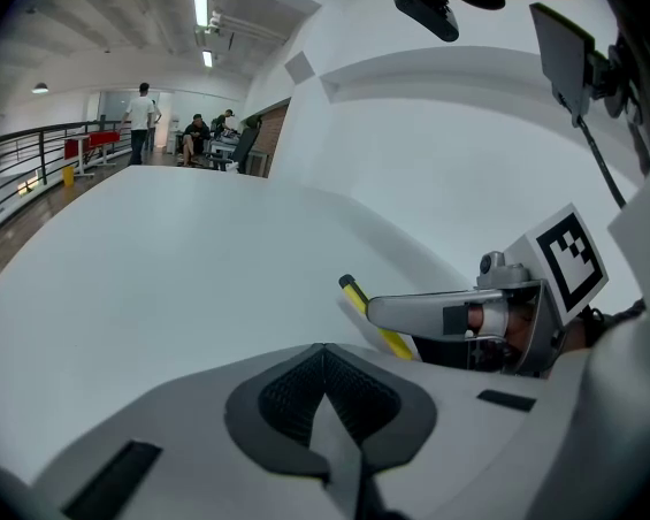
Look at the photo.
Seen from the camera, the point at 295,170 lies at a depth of 133 centimetres.
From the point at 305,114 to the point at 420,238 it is 125 centimetres.
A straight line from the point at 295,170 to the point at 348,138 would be 55 centimetres long.
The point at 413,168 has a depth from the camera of 64 centimetres.
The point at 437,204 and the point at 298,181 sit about 110 centimetres from each other.
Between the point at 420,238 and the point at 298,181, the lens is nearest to the point at 420,238.
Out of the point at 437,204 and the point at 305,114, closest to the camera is the point at 437,204.
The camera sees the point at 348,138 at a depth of 92 centimetres.
